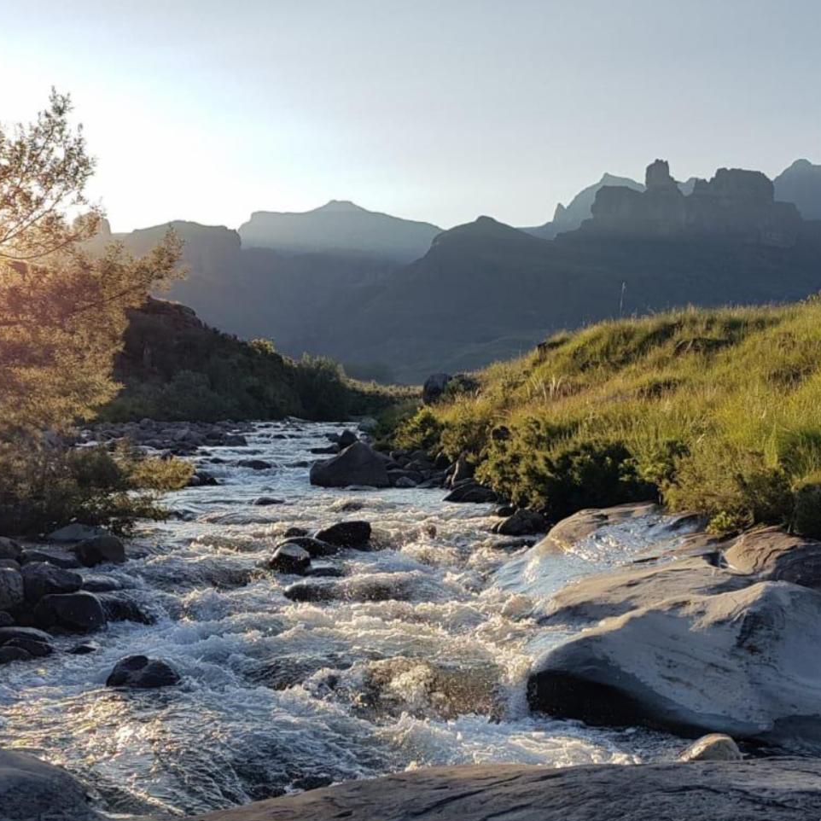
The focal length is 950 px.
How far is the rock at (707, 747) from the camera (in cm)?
541.0
